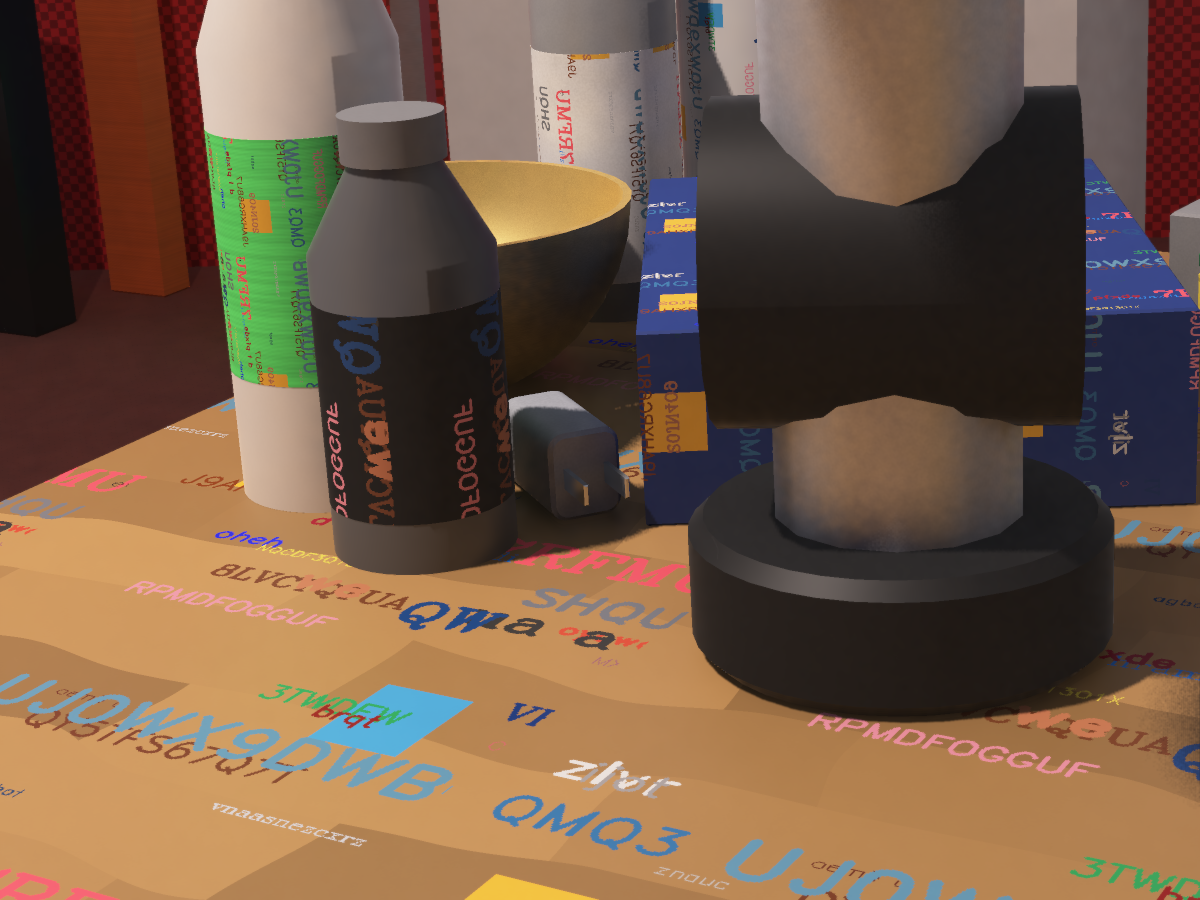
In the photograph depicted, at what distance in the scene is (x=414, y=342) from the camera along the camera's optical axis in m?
0.663

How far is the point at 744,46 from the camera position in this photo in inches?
36.10

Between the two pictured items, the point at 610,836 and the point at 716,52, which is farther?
the point at 716,52

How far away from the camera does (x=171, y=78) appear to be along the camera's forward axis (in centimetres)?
425.8

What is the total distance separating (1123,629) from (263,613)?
230 millimetres

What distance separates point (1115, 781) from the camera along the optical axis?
1.777 feet

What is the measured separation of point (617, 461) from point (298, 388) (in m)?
0.098

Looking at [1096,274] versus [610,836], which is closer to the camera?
[610,836]

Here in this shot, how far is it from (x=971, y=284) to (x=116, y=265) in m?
3.776

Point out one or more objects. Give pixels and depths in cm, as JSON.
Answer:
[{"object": "plug", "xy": [565, 456], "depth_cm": 71.2}]

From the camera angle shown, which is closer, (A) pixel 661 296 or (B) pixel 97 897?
(B) pixel 97 897

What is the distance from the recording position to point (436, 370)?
66.7 cm

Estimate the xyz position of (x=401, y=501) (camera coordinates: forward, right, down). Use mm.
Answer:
(678, -55, 14)

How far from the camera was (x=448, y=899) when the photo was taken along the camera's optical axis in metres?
0.508

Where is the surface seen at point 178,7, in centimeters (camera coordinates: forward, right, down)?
(421.5, -73.2, -76.8)

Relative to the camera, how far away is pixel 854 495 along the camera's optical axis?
584 mm

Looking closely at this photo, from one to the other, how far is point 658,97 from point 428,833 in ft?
1.398

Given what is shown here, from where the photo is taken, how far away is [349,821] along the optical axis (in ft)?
1.786
